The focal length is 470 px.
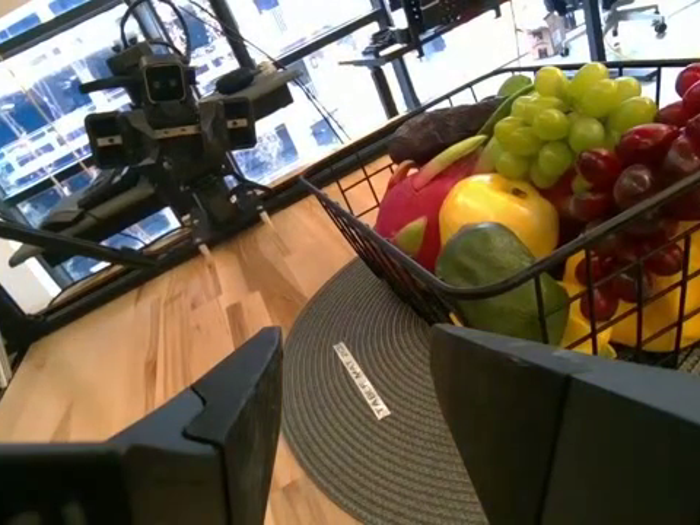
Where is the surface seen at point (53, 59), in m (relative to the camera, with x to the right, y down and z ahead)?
(-1.966, -1.347, 2.973)

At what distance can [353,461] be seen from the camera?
299 millimetres

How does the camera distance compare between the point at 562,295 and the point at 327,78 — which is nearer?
the point at 562,295

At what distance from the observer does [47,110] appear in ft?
10.085

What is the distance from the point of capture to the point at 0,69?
2899 mm

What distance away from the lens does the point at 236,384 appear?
72 millimetres

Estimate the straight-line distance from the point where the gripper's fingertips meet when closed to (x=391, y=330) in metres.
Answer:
0.288

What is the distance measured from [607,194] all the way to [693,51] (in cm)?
345.7

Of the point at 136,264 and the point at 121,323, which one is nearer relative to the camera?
the point at 121,323

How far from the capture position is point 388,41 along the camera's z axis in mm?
2437

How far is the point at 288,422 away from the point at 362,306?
0.131m

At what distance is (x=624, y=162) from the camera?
239 millimetres

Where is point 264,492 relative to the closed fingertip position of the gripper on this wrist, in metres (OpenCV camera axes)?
(-0.017, 0.020, -0.030)

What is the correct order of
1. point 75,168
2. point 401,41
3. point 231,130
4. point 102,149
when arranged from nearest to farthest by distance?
point 102,149 → point 231,130 → point 401,41 → point 75,168

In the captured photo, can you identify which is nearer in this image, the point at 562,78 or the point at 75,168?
the point at 562,78

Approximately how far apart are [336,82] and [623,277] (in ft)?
12.432

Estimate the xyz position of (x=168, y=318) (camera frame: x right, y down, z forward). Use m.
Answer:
(-0.228, 0.071, 0.578)

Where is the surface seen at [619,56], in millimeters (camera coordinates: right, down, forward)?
(1810, -1396, 3319)

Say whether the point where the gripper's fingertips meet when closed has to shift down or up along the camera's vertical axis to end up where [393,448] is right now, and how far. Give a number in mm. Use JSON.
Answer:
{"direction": "down", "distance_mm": 98}

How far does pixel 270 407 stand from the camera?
0.084m

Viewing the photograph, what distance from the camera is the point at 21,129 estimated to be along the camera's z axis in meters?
3.064

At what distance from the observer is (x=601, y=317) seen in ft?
0.826

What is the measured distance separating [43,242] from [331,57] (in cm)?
342.9

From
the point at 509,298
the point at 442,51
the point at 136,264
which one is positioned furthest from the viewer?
the point at 442,51

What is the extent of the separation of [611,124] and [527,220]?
0.213ft

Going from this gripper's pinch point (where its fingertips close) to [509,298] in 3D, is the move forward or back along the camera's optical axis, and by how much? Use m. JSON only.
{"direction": "forward", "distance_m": 0.117}
